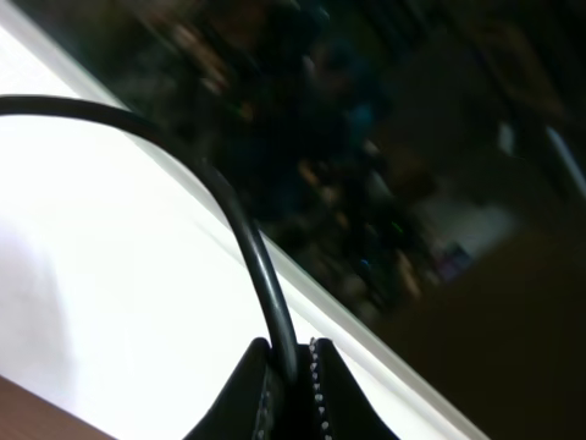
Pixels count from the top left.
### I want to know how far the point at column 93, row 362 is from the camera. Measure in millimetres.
Looks like 508 mm.

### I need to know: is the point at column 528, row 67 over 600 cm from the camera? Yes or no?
No.

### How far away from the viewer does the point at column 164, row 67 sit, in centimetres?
I'd estimate 204.2 cm.

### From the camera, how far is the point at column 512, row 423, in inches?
38.9 in from the camera.

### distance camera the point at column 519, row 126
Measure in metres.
Somewhere near 2.851 m.

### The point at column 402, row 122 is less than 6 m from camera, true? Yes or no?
Yes.

